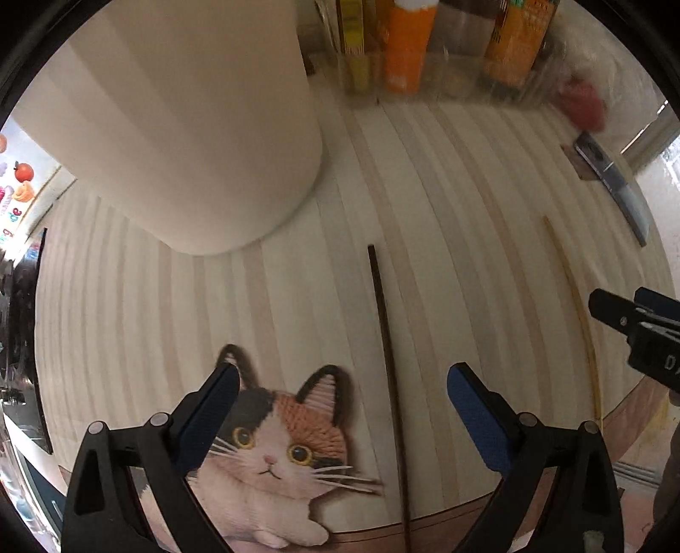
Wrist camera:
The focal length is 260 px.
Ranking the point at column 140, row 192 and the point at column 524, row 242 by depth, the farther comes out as the point at column 524, row 242.
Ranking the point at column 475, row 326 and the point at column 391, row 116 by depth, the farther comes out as the point at column 391, row 116.
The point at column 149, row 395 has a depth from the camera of 17.8 cm.
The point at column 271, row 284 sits 19.0 cm from the camera.
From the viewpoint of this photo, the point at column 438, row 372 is 17.0 cm away.
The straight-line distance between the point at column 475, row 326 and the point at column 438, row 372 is 4.4 cm.
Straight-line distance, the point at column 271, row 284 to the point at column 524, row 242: 21.5 cm.
